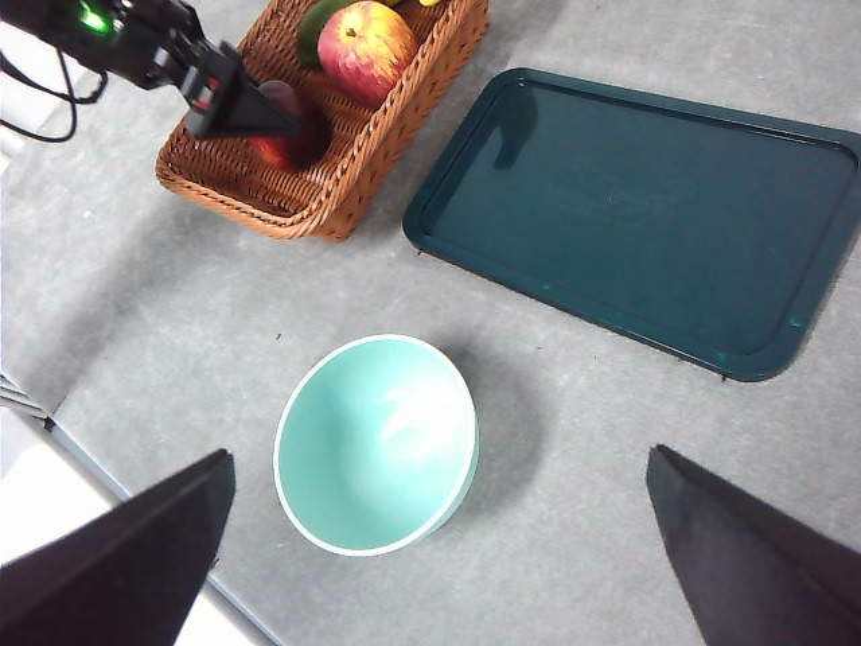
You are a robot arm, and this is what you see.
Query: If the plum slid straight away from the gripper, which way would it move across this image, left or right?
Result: Left.
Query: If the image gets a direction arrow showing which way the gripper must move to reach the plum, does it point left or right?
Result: Left.
